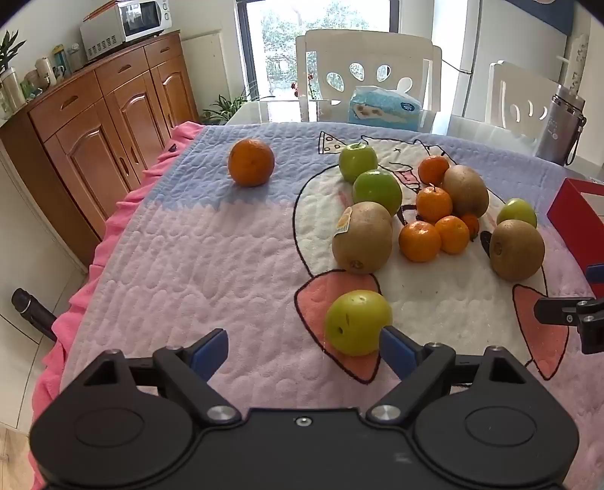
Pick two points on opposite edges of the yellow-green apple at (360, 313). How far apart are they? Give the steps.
Actual size ≈ 4.6 cm
Edge pixels: (340, 352), (373, 291)
Size in the image = √((373 - 340)² + (352 - 291)²) = 69 px
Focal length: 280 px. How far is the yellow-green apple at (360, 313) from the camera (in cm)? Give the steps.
Depth = focal length · actual size / size in the image = 280 · 4.6 / 69 = 18.7 cm
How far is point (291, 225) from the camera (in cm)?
27.1
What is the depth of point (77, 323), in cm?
20.0
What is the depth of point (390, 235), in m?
0.22
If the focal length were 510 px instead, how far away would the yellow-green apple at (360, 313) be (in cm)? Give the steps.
Depth = focal length · actual size / size in the image = 510 · 4.6 / 69 = 34.0 cm
